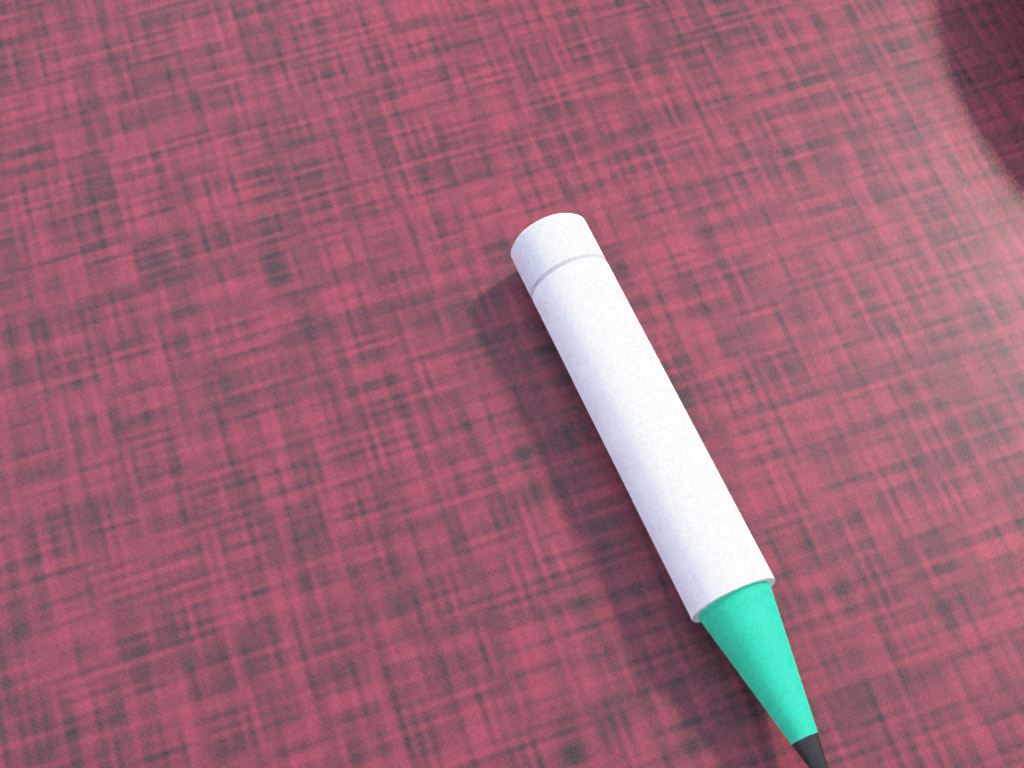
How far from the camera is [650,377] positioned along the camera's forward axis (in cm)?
27.2

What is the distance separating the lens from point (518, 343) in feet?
0.961

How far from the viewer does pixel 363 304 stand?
0.297 metres

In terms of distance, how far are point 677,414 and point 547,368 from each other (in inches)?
1.28

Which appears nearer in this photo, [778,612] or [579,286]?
[778,612]

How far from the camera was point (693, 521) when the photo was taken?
0.259m

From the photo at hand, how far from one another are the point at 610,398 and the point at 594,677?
0.167 feet

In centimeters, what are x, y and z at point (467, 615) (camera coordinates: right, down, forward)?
(-0.8, 4.3, 26.9)

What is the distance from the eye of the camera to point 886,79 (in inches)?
12.60

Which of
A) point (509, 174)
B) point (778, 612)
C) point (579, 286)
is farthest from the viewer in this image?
point (509, 174)

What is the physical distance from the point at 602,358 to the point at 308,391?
0.195 ft

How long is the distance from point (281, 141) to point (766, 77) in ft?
0.350

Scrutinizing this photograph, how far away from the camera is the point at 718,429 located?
285 mm

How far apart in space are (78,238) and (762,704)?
0.167 m

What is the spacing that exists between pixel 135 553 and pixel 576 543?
0.083 meters

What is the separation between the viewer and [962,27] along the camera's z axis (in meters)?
0.326

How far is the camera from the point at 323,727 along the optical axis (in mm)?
260

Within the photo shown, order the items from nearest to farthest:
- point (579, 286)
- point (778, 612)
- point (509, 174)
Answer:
1. point (778, 612)
2. point (579, 286)
3. point (509, 174)

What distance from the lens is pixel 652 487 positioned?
0.264 m

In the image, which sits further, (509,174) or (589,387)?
(509,174)

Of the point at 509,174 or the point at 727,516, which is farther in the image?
the point at 509,174

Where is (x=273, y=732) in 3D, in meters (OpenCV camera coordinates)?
(-0.042, 0.062, 0.260)

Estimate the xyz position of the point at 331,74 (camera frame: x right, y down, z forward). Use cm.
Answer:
(-4.0, -6.8, 32.1)
